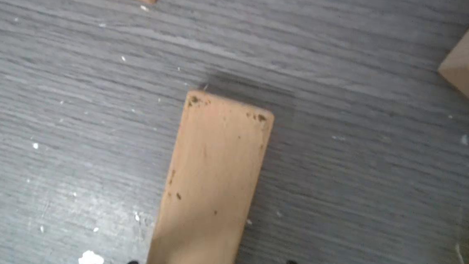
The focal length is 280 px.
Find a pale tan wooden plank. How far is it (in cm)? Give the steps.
Pixel: (224, 130)
Edges: (158, 217), (240, 240)
Apparent size = √((240 − 158)² + (240 − 217)²) = 85 px
Actual size ≈ 2.6 cm
Depth = focal length × actual size ÷ apparent size = 280 × 2.6 ÷ 85 = 8.6 cm
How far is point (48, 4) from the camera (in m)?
0.11
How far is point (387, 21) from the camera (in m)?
0.10
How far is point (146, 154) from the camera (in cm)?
11.0
